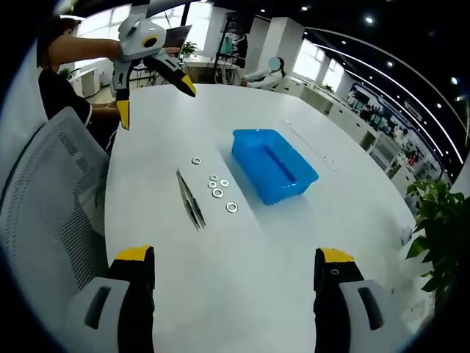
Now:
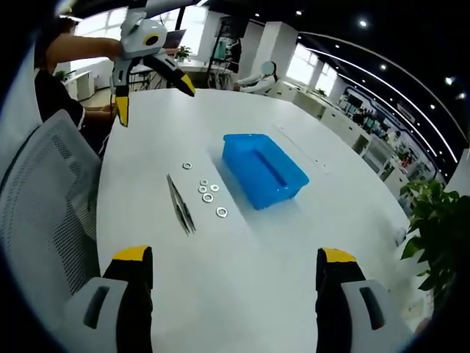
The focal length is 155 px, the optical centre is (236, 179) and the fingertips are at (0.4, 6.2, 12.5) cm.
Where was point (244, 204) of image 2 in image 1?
[254, 200]
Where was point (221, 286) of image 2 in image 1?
[229, 282]
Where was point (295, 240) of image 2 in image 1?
[303, 236]
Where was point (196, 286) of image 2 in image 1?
[203, 282]
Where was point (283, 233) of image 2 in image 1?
[292, 229]
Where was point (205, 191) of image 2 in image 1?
[215, 186]
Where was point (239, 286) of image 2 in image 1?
[247, 282]
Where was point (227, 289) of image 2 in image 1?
[234, 285]
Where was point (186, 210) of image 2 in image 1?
[196, 205]
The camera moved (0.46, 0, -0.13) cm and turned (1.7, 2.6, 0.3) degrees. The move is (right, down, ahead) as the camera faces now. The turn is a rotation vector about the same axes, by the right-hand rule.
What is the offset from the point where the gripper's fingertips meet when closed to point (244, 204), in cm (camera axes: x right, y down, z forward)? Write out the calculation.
Same point in image 1: (254, 200)
Lens distortion: small
Without the rotation = (254, 200) rotated by (-1.7, -2.6, -0.3) degrees = (247, 205)
Shift in x = 247 − 244 = 3 px, too small to triangulate
Estimated depth ≈ 27.0 cm
Right of the camera = (x − centre x) × depth / focal length = (244 − 236) × 27.0 / 155 = 1.4 cm
Down from the camera = (y − centre y) × depth / focal length = (204 − 179) × 27.0 / 155 = 4.4 cm
From the fingertips = (right, down, depth) − fingertips = (1.4, 4.4, 27.0) − (0.4, 6.2, 12.5) = (1.0, -1.8, 14.5) cm
Between the fingers? no
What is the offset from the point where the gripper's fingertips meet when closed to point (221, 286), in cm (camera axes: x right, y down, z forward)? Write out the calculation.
Same point in image 1: (229, 282)
Lens distortion: too large to triangulate
Estimated depth ≈ 16.3 cm
Right of the camera ≈ -2.0 cm
Down from the camera ≈ 13.6 cm
From the fingertips = (right, down, depth) − fingertips = (-2.0, 13.6, 16.3) − (0.4, 6.2, 12.5) = (-2.4, 7.4, 3.8) cm
Between the fingers? no
